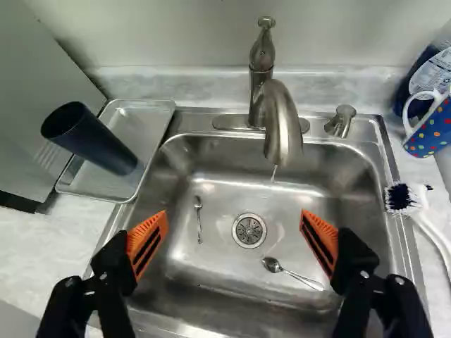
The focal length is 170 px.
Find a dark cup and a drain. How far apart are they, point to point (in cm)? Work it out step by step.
Dark cup: pixel (79, 124), depth ~ 28.9 cm
Drain: pixel (249, 227), depth ~ 55.7 cm
Offset across the image ~ 41.5 cm
Depth offset = 55.7 - 28.9 = 26.8 cm
Distance = sqrt(offset across the image**2 + depth offset**2) = sqrt(41.5**2 + 26.8**2) = 49.4 cm
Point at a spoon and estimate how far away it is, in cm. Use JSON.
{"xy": [271, 263], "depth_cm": 49.4}
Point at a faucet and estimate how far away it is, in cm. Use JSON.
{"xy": [273, 112], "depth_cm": 21.8}
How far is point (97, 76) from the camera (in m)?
0.502
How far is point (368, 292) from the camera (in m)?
0.093
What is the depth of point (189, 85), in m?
0.482
